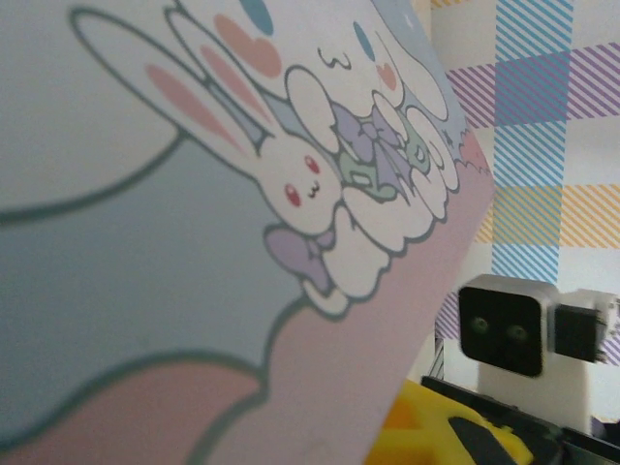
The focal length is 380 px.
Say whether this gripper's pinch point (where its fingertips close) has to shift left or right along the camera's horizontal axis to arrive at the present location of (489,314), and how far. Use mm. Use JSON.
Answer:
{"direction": "right", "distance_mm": 92}

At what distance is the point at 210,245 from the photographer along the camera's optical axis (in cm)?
4.7

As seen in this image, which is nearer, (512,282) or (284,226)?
(284,226)

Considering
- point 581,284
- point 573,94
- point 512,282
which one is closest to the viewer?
point 512,282

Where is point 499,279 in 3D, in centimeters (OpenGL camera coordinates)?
(10.3, -2.4, -19.9)

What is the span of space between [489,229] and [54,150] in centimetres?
63.0

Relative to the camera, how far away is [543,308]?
0.171 metres

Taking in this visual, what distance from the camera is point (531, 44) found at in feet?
1.662

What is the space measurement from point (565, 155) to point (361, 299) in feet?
1.916

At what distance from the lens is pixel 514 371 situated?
184mm

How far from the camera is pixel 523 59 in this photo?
20.27 inches

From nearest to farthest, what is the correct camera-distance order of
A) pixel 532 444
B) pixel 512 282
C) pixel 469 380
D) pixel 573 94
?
1. pixel 532 444
2. pixel 512 282
3. pixel 573 94
4. pixel 469 380

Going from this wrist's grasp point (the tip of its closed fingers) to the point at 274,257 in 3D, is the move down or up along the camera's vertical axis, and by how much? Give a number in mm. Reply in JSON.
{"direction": "up", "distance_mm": 32}

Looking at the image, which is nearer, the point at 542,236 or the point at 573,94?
the point at 573,94

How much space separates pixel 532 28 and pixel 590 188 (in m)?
0.228

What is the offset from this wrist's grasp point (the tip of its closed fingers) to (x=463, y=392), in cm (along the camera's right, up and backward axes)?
(8.5, -5.1, -11.1)

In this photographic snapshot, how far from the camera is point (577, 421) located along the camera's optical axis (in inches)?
6.94

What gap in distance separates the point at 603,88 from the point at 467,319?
0.469 metres

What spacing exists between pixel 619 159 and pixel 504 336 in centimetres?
45.8

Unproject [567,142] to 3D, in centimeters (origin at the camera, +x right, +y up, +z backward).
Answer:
(35.7, 12.4, -51.2)

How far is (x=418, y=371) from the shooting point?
0.532 m

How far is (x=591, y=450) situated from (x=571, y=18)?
0.531m

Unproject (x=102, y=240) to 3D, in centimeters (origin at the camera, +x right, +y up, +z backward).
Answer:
(-2.1, -0.1, -3.9)

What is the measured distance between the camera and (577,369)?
174 mm

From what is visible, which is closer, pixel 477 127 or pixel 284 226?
pixel 284 226

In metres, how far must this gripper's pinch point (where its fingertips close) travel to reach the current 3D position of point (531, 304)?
0.132

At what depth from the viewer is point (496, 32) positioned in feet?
1.716
